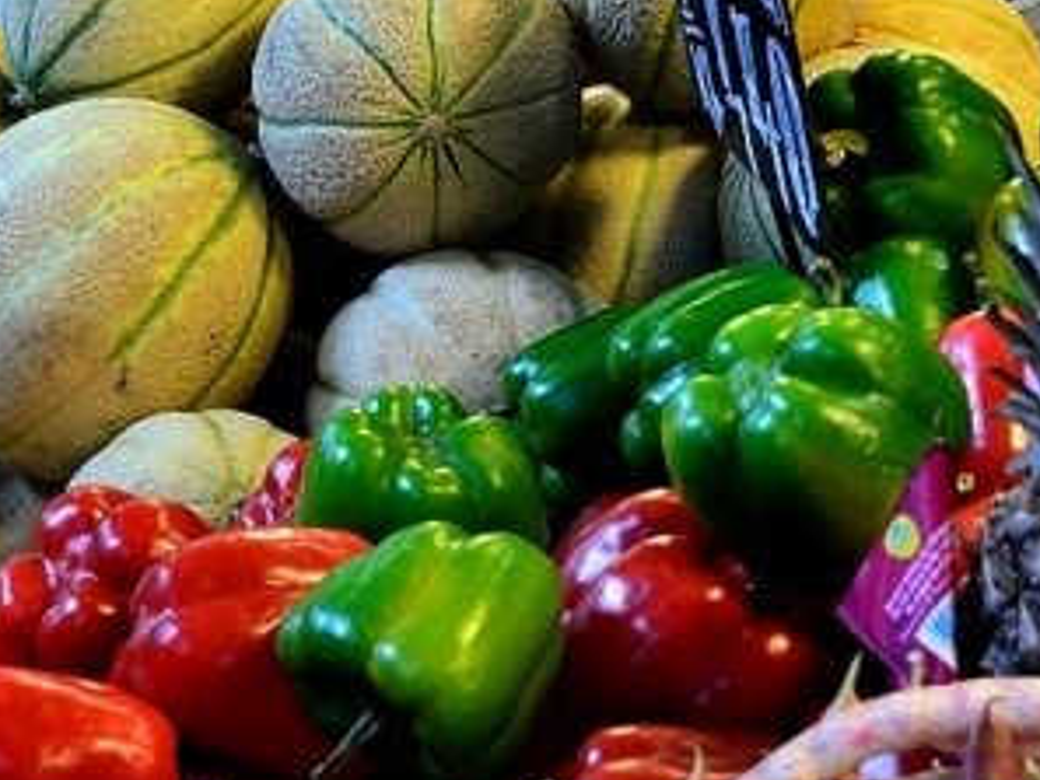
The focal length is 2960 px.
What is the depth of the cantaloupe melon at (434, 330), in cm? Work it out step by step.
Opposite edges: (318, 341), (589, 312)
True size ≈ 20.1 cm
Size in pixels = √((589 − 318)² + (341 − 312)²) = 273 px
Depth = focal length × true size ÷ size in pixels = 2960 × 20.1 ÷ 273 = 217.9 cm
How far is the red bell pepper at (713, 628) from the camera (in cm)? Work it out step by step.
Opposite edges: (562, 662), (834, 664)
True size ≈ 14.5 cm
Size in pixels = √((834 − 562)² + (664 − 662)²) = 272 px
Depth = focal length × true size ÷ size in pixels = 2960 × 14.5 ÷ 272 = 157.8 cm
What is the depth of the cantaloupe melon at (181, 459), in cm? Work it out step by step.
Opposite edges: (67, 487), (294, 436)
True size ≈ 16.8 cm
Size in pixels = √((294 − 67)² + (487 − 436)²) = 233 px
Depth = focal length × true size ÷ size in pixels = 2960 × 16.8 ÷ 233 = 213.4 cm
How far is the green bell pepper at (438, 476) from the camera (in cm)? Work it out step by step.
Opposite edges: (303, 463), (541, 471)
True size ≈ 14.1 cm
Size in pixels = √((541 − 303)² + (471 − 463)²) = 238 px
Depth = focal length × true size ÷ size in pixels = 2960 × 14.1 ÷ 238 = 175.4 cm
